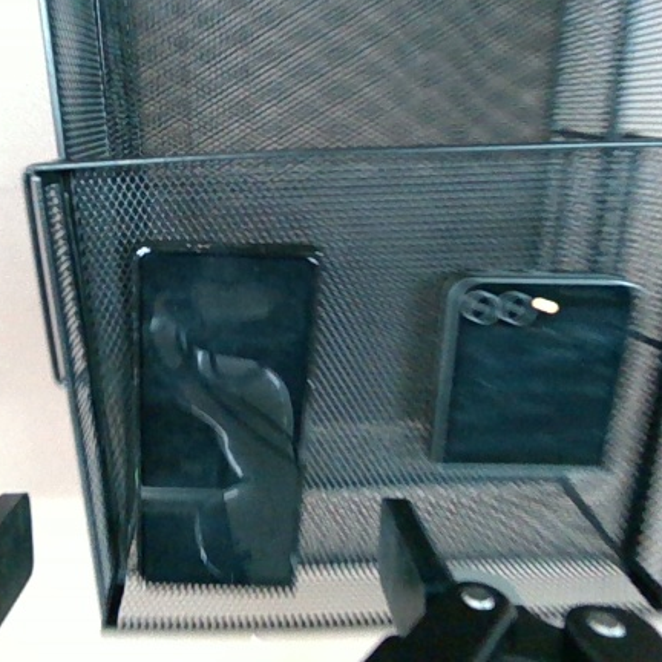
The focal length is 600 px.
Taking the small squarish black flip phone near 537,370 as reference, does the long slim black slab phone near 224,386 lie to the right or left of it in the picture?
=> left
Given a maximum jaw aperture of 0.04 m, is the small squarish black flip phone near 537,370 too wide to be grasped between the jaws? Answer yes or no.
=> yes
